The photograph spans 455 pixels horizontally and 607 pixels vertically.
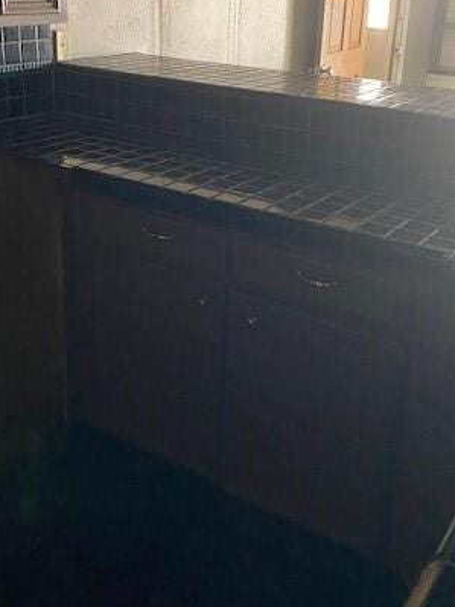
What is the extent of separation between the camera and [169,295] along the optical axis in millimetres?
2055

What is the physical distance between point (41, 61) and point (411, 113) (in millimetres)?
1358

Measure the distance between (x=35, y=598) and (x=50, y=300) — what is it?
2.68 feet

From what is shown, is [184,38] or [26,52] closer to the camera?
[26,52]

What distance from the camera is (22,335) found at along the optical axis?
234 cm

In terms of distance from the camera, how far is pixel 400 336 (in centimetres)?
170

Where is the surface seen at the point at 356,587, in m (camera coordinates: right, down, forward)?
(0.32, 0.70, 1.92)

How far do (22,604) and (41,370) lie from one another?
0.73 m

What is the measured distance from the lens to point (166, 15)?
313cm

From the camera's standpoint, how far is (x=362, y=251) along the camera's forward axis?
1703mm

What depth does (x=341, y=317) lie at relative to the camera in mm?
1781

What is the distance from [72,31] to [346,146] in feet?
3.92

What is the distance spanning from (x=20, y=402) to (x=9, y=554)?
1.93 feet

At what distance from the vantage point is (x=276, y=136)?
2265mm

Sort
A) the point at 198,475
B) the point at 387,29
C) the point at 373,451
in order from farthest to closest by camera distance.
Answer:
the point at 387,29
the point at 198,475
the point at 373,451

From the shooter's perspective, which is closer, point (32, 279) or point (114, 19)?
point (32, 279)

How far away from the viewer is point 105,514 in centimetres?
212

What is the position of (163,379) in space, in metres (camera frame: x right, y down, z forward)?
(-0.18, 0.21, 2.15)

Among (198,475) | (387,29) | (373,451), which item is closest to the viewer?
(373,451)

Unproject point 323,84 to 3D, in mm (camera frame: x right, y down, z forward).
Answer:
(320, -730, 2441)

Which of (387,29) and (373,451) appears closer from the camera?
(373,451)

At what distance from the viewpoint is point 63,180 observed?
6.90ft

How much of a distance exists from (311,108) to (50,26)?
3.45ft
